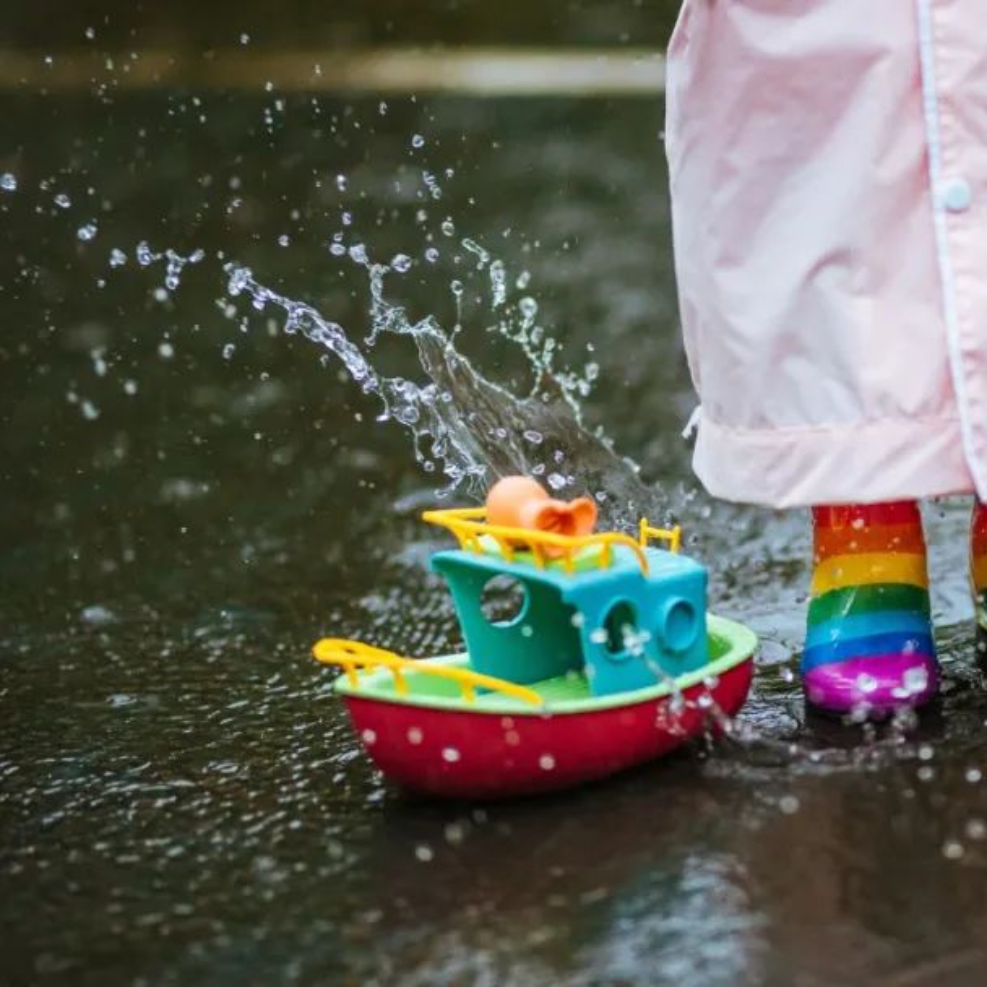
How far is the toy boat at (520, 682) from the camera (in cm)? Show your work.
Edge pixels: (311, 649), (757, 649)
True span: about 24.2 cm
Span in pixels = 757 - 311 = 446 px
Focal length: about 5990 px
Depth = focal length * true span / span in pixels = 5990 * 24.2 / 446 = 325.0 cm
